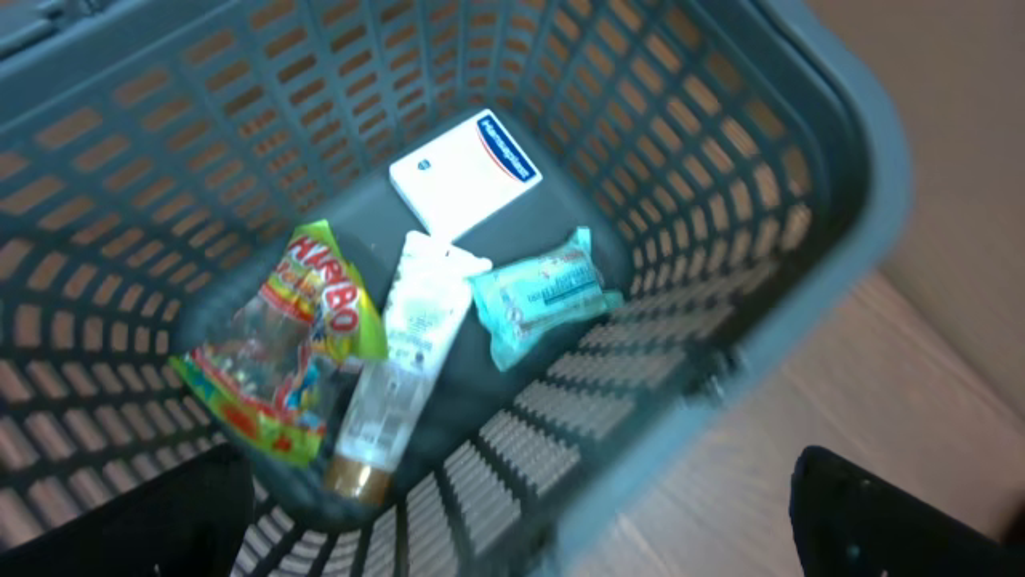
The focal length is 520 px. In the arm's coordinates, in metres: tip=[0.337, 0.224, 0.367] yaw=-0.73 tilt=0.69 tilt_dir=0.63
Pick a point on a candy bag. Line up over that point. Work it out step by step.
Candy bag: at (535, 295)
Where the gripper would land: (438, 421)
Offset right in the image ≈ 0.072 m
Offset up in the image ≈ 0.101 m
Image right, in the arm's axes = (cos(yaw), sin(yaw)) = (cos(-0.73), sin(-0.73)) = (0.745, -0.667)
Image up, in the arm's axes = (-sin(yaw), cos(yaw)) = (0.667, 0.745)
Move = offset right × image right + offset up × image up = 0.072 × (0.745, -0.667) + 0.101 × (0.667, 0.745) = (0.121, 0.027) m
Goal = tip + move = (0.337, 0.224) + (0.121, 0.027) = (0.458, 0.251) m
Distance to move = √(0.121² + 0.027²) = 0.124 m
Lined up before the move (within 0.02 m)? 0.124 ≥ 0.02, so no
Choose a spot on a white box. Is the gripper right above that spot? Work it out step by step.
White box: at (460, 177)
Where the gripper would land: (438, 421)
Offset right in the image ≈ 0.009 m
Offset up in the image ≈ 0.208 m
Image right, in the arm's axes = (cos(yaw), sin(yaw)) = (cos(-0.73), sin(-0.73)) = (0.745, -0.667)
Image up, in the arm's axes = (-sin(yaw), cos(yaw)) = (0.667, 0.745)
Move = offset right × image right + offset up × image up = 0.009 × (0.745, -0.667) + 0.208 × (0.667, 0.745) = (0.145, 0.149) m
Goal = tip + move = (0.337, 0.224) + (0.145, 0.149) = (0.482, 0.373) m
Distance to move = √(0.145² + 0.149²) = 0.208 m
Lined up (within 0.02 m)? 0.208 ≥ 0.02, so no
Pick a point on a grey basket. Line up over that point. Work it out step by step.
Grey basket: at (212, 121)
Where the gripper would land: (438, 421)
Offset right in the image ≈ -0.135 m
Offset up in the image ≈ 0.160 m
Image right, in the arm's axes = (cos(yaw), sin(yaw)) = (cos(-0.73), sin(-0.73)) = (0.745, -0.667)
Image up, in the arm's axes = (-sin(yaw), cos(yaw)) = (0.667, 0.745)
Move = offset right × image right + offset up × image up = -0.135 × (0.745, -0.667) + 0.160 × (0.667, 0.745) = (0.006, 0.209) m
Goal = tip + move = (0.337, 0.224) + (0.006, 0.209) = (0.343, 0.433) m
Distance to move = √(0.006² + 0.209²) = 0.209 m
Lined up before the move (within 0.02 m)? 0.209 ≥ 0.02, so no
